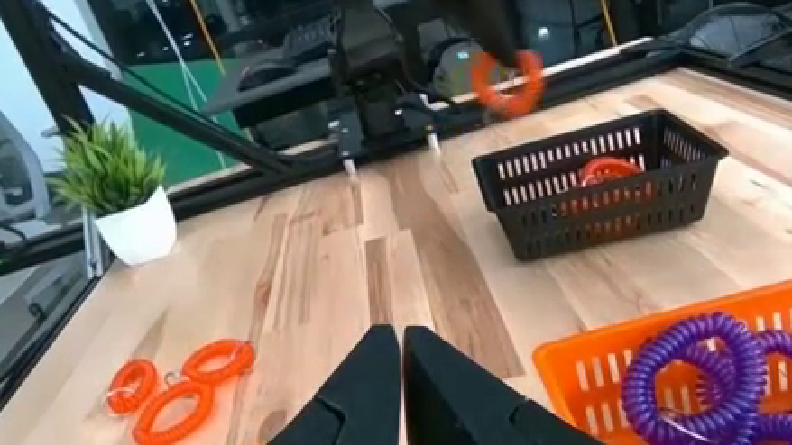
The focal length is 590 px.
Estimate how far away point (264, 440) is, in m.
0.351
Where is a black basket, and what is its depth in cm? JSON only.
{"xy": [560, 217], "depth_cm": 40.6}
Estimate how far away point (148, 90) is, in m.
0.733
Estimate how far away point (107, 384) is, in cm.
46.4
